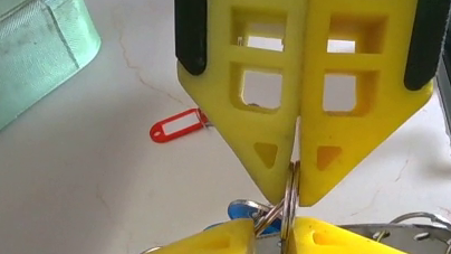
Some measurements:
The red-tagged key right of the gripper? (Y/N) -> N
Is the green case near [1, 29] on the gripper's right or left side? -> For the green case, it's left.
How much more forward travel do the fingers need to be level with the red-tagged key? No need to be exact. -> Close to 24 cm.
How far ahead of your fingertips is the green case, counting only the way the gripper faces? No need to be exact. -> About 25 cm along the axis.
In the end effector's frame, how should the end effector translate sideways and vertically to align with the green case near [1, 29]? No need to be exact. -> Move the gripper 21 cm left and 4 cm down.
